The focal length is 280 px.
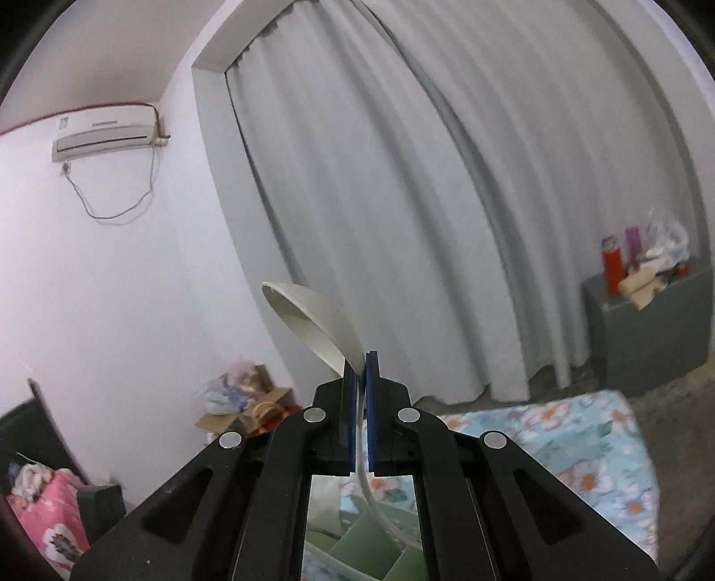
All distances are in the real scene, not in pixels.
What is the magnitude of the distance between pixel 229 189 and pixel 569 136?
5.001 ft

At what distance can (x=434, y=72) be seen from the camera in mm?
707

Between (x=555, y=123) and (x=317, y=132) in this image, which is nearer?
(x=555, y=123)

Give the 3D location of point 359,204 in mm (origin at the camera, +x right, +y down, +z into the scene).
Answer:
(-26, -382, 1126)

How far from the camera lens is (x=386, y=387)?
0.311ft

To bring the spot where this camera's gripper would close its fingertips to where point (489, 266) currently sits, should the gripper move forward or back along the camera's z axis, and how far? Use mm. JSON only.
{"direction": "forward", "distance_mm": 751}

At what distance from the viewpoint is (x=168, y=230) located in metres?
1.39

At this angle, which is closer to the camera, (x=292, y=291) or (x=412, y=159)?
(x=292, y=291)

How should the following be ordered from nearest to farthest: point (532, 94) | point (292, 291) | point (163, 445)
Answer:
point (292, 291) < point (532, 94) < point (163, 445)

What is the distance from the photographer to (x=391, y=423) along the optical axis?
0.255 feet

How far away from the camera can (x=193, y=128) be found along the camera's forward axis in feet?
3.56

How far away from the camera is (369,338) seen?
131.6cm

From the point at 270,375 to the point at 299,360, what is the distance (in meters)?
0.20

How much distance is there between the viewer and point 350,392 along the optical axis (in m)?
0.09

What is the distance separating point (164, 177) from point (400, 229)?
1.53 metres

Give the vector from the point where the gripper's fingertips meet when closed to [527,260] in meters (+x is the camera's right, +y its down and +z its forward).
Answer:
(0.559, -0.153, 0.703)

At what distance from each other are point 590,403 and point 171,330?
1786mm

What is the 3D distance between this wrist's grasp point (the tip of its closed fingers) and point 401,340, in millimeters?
1137

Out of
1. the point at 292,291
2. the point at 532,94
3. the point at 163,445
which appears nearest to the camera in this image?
the point at 292,291

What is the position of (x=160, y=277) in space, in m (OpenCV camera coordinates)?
(-1.227, -0.100, 1.308)

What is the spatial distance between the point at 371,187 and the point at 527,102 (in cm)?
73.4

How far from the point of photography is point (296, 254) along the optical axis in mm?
1394

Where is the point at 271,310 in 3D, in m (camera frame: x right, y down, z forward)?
(-0.453, 0.076, 1.265)

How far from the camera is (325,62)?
0.94m

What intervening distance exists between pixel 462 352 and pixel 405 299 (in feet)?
1.10

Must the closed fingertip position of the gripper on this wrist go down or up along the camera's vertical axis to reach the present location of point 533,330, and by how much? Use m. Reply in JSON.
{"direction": "down", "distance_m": 0.102}

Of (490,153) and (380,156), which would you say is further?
(380,156)
